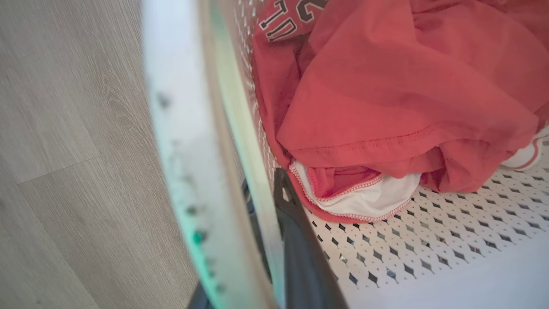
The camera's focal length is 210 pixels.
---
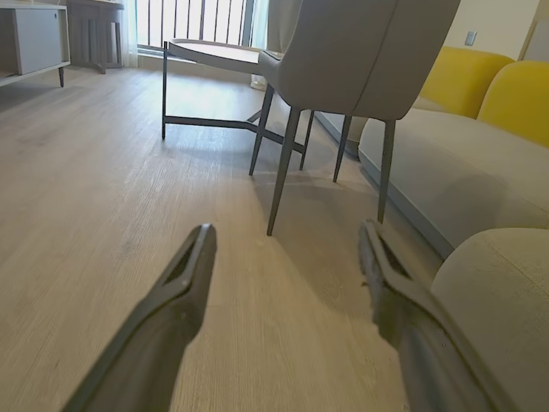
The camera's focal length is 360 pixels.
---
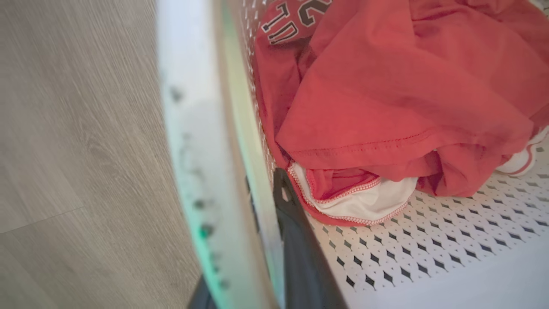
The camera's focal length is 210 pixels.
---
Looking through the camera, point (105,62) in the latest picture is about 28 centimetres away.
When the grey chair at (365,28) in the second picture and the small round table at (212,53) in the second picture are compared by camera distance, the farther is the small round table.
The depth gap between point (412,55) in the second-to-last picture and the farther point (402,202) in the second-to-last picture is 44 centimetres.
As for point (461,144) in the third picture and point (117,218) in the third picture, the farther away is point (117,218) in the third picture.
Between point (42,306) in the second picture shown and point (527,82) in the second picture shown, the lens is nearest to point (42,306) in the second picture shown.
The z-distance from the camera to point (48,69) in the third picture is 28 centimetres.
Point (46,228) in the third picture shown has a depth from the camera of 33 centimetres.
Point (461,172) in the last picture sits 15 centimetres from the camera.
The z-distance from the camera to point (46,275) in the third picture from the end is 41 centimetres.
